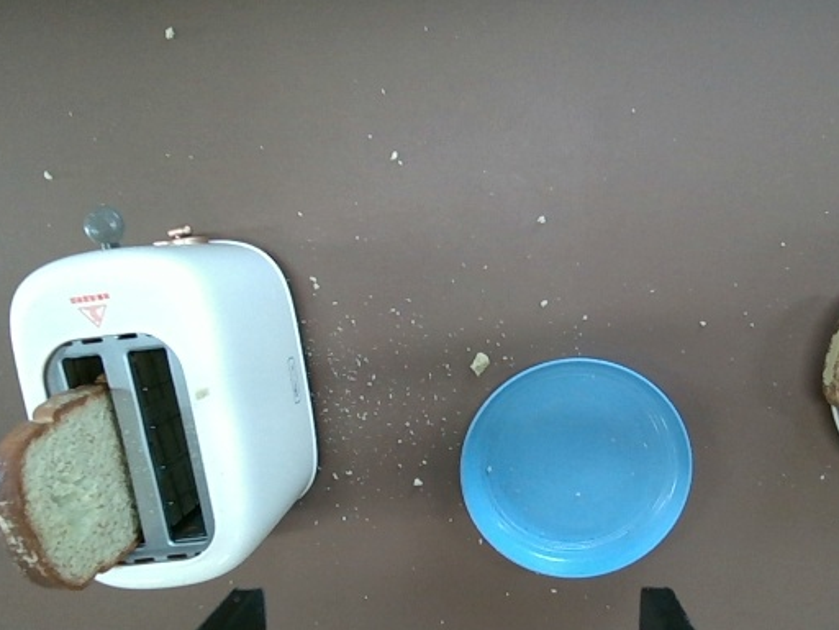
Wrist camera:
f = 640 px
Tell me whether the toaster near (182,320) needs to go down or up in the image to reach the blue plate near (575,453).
Down
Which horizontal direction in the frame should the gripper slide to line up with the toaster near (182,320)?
Left
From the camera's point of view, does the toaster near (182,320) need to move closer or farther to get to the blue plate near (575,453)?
Farther
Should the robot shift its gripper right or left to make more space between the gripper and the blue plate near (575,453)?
Left
